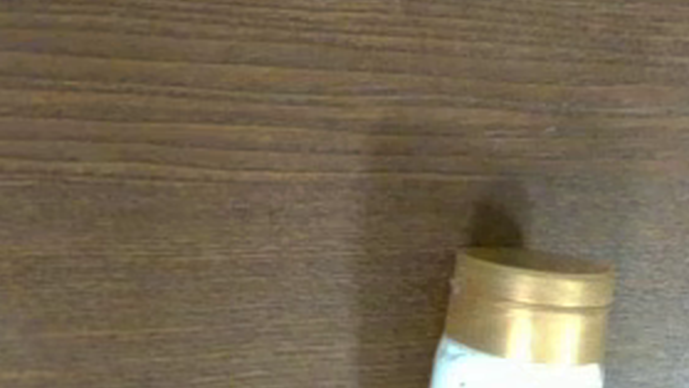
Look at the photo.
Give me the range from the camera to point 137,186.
24.3 cm

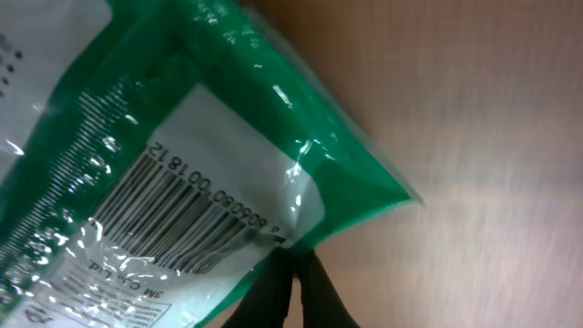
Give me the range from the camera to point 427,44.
6.8 cm

